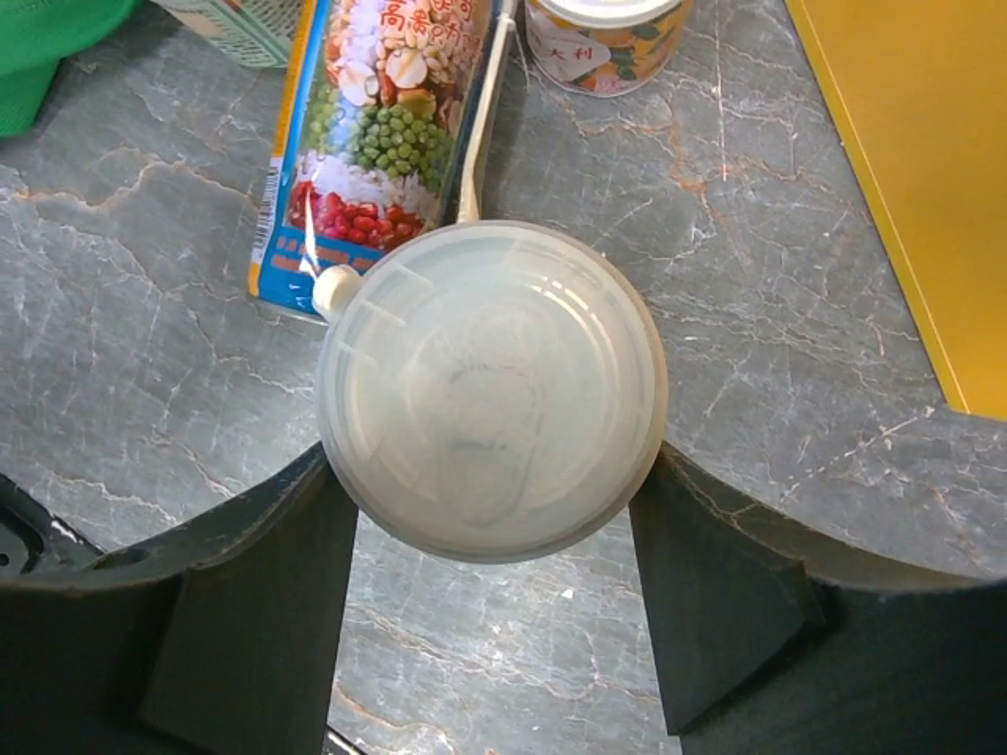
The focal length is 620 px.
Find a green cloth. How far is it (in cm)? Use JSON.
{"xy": [43, 32], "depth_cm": 24.2}
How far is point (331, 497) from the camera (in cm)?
11.7
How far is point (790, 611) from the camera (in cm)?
6.4
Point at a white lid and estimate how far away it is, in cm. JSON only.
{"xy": [491, 389], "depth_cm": 11.3}
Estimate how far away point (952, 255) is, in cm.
20.4
